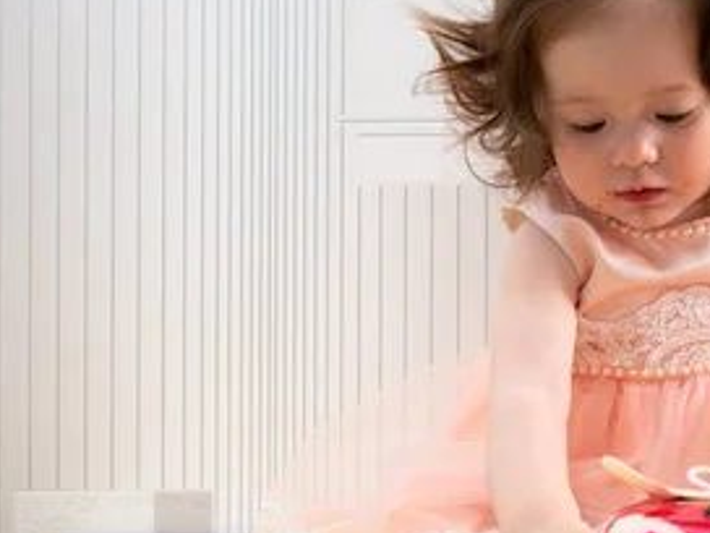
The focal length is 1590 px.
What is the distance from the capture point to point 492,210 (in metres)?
1.35

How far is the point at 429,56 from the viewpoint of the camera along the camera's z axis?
1354 millimetres

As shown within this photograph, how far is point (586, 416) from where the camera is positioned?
1074mm

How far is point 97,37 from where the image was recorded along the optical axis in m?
1.40

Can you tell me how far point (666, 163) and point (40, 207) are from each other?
2.03ft

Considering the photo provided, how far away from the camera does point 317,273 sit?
4.51 feet

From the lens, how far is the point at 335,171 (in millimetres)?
1371

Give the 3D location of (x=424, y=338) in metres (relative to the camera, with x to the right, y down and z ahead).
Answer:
(0.06, 0.06, 1.36)

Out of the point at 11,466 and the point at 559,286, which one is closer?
the point at 559,286

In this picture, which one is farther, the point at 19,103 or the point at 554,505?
the point at 19,103

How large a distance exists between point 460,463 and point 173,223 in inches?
16.7

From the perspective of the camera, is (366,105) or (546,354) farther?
(366,105)

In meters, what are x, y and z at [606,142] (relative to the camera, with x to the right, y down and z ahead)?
(0.16, -0.08, 1.00)

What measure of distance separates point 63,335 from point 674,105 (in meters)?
0.64

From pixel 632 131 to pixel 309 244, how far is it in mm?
446

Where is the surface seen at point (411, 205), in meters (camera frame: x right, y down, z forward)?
(0.05, -0.05, 1.36)

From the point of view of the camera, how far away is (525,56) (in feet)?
3.35

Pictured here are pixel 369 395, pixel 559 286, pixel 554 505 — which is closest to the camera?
pixel 554 505

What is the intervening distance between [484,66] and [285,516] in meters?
0.36

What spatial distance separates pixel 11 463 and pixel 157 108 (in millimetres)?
335

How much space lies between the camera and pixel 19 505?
1404 millimetres

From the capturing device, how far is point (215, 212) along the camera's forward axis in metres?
1.39

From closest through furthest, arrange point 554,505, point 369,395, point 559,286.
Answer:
1. point 554,505
2. point 559,286
3. point 369,395
